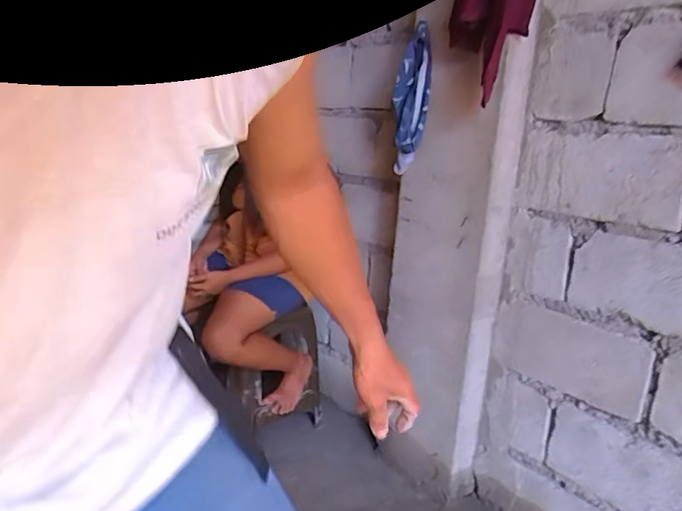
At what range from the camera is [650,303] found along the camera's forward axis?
1.161 m

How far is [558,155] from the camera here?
128.9 cm

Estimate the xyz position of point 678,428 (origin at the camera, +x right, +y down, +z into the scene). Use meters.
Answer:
(0.728, 0.374, 1.150)

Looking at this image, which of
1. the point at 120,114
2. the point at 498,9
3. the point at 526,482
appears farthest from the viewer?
the point at 526,482

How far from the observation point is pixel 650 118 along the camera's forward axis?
1.107m

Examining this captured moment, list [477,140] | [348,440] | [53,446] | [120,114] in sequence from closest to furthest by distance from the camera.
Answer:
[120,114] < [53,446] < [477,140] < [348,440]

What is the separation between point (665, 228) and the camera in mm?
1112

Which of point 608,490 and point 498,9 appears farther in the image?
point 608,490

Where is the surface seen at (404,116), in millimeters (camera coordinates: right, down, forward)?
(169, -371, 1419)

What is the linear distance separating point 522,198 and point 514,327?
34.6 centimetres

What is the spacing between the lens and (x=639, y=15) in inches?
43.70

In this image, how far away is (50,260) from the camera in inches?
9.23

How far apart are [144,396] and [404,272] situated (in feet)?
3.710

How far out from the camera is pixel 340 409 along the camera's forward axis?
1.910 m

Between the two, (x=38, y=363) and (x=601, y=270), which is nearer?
(x=38, y=363)

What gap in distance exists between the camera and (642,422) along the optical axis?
3.967 feet

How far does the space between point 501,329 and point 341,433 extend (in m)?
0.717

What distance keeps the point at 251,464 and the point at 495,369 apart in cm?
107.6

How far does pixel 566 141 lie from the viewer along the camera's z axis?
4.167ft

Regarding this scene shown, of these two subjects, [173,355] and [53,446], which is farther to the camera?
[173,355]

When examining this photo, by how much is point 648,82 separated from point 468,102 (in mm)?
372

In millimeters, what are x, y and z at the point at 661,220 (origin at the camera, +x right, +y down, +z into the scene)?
(668, -74, 1113)

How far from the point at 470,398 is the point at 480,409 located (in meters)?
0.039
